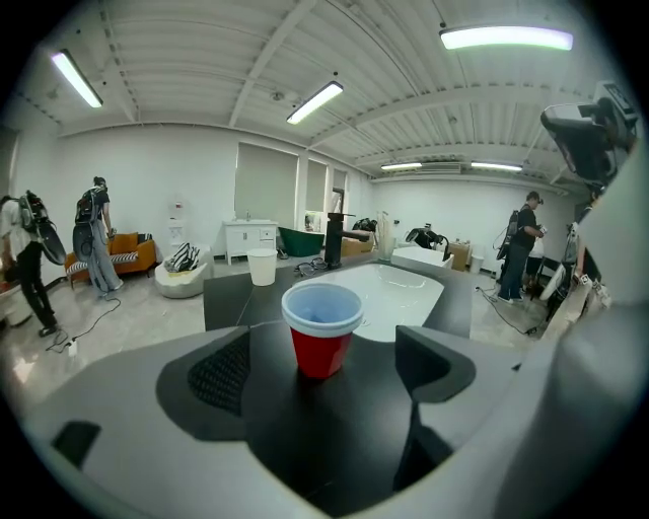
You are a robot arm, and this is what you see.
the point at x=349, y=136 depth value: 3.0 m.
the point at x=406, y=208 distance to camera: 4.6 m.
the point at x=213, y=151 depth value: 2.2 m.
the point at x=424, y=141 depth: 2.6 m.
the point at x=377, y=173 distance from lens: 4.8 m.
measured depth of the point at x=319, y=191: 4.3 m.
